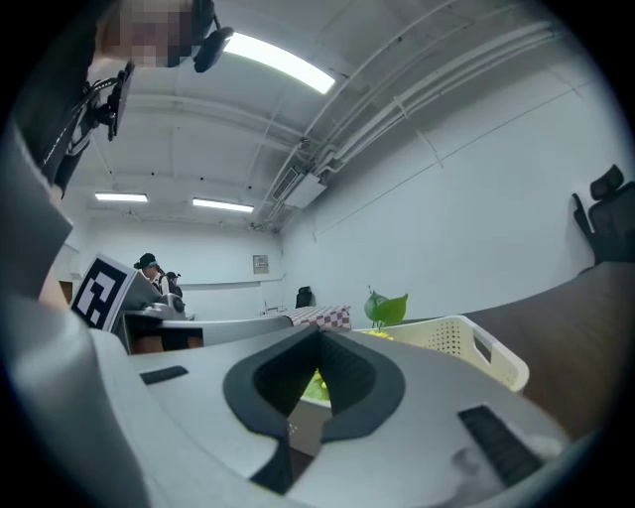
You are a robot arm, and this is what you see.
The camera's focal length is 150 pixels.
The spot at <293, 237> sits 12.9 ft from the camera.
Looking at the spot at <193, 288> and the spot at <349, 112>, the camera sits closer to the spot at <349, 112>.
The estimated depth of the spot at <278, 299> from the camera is 13.4 ft.
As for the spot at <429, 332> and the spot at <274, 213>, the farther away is the spot at <274, 213>.
